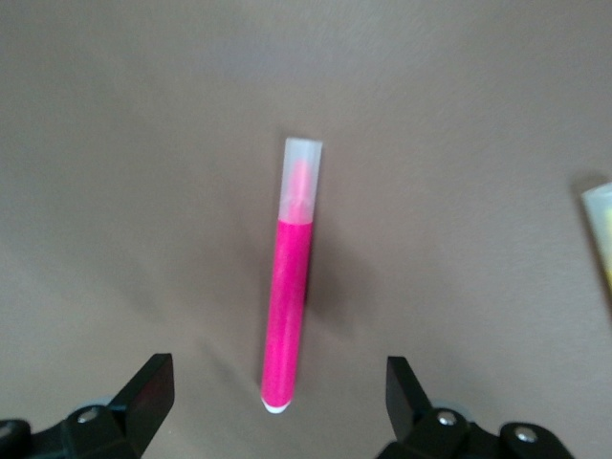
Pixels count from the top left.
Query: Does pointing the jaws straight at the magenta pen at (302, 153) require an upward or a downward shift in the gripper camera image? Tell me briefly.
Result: Up.
